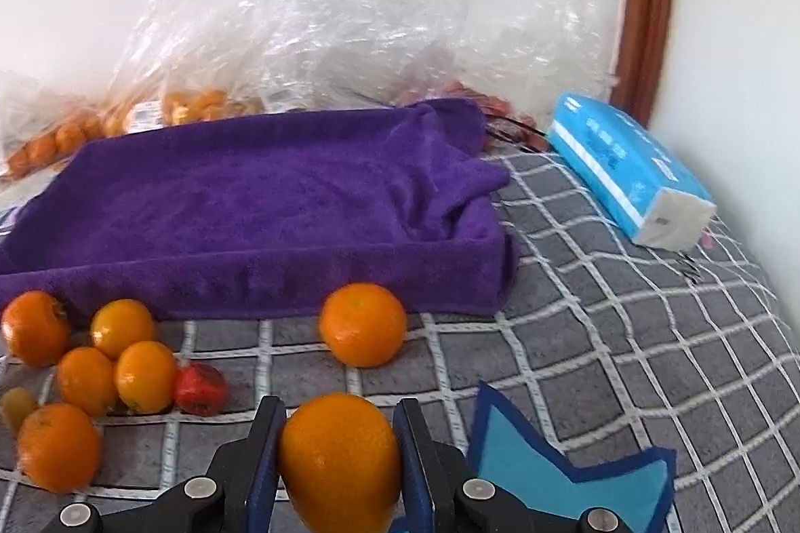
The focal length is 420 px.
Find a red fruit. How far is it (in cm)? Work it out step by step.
Location: (201, 388)
Endpoints: (197, 415), (205, 362)
Apparent size = √((205 - 197)² + (415 - 362)²) = 54 px
True size ≈ 2.4 cm
Distance = focal length · true size / apparent size = 420 · 2.4 / 54 = 18.7 cm
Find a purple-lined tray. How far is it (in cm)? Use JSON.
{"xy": [256, 277], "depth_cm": 20.6}
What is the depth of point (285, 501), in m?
0.150
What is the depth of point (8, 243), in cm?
22.6
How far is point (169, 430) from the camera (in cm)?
17.3
